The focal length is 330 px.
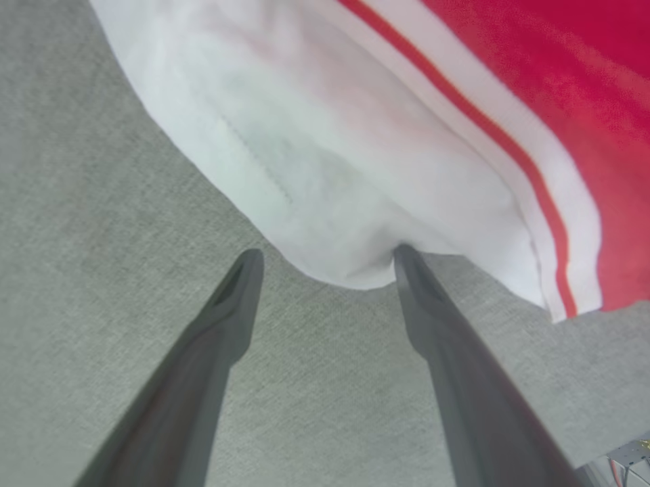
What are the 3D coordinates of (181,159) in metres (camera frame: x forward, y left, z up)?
(0.108, 0.046, 0.027)

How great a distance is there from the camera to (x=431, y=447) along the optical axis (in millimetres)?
159

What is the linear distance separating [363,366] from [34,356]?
0.150m

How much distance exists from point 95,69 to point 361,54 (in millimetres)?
82

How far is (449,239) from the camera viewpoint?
0.106m

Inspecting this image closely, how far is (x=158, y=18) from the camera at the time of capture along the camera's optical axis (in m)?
0.090

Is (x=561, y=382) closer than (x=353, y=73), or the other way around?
(x=353, y=73)

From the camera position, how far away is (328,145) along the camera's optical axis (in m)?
0.096

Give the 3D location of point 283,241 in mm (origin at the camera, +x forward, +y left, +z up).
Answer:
(113, 14, 1)

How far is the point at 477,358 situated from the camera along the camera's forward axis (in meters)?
0.066

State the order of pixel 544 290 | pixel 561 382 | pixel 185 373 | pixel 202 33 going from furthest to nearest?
1. pixel 561 382
2. pixel 544 290
3. pixel 202 33
4. pixel 185 373

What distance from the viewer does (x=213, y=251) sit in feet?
0.395

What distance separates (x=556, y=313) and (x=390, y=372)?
67 millimetres

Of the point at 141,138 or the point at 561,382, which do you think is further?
the point at 561,382

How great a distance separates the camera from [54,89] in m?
0.105

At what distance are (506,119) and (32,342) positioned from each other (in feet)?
0.685

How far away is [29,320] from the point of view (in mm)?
146

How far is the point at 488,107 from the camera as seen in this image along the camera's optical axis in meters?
0.090

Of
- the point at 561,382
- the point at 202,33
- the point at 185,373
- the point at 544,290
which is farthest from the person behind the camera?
the point at 561,382

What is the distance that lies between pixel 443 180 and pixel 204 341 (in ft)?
0.251

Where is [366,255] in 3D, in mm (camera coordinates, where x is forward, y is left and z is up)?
(111, -14, -4)

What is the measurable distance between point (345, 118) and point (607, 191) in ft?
0.270
